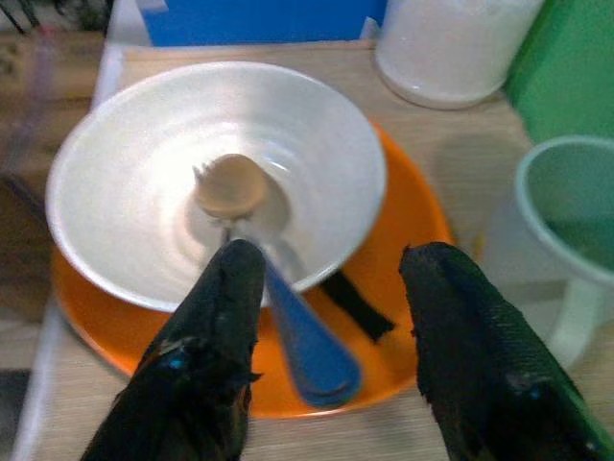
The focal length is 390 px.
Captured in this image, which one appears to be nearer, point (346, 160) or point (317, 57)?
point (346, 160)

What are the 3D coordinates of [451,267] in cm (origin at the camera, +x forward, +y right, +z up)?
(8.1, 3.0, -0.9)

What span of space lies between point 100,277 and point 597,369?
25.5 cm

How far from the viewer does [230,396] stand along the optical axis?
67 mm

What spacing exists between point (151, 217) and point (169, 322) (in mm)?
168

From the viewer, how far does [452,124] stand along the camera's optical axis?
1.002 feet

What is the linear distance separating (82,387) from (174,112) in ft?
0.510

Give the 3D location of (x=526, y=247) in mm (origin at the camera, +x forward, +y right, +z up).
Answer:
(172, 98, -9)

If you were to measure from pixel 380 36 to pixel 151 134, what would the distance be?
0.678 ft

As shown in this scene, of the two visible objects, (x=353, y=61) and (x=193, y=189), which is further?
(x=353, y=61)

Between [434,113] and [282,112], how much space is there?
14.5cm

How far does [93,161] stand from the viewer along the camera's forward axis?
8.04 inches

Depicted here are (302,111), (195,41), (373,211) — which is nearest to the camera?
(373,211)

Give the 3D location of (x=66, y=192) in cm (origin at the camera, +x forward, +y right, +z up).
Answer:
(18.7, -11.6, 1.6)

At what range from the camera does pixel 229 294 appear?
7.5 centimetres

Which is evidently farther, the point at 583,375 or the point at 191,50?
the point at 191,50

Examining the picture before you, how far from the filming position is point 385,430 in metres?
0.189

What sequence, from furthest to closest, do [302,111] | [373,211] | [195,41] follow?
[195,41], [302,111], [373,211]

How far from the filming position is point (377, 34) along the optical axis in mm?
351

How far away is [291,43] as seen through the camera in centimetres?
35.5

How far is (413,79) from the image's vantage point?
300mm

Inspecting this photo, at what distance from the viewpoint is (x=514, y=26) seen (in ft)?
0.806

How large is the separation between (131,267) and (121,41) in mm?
273
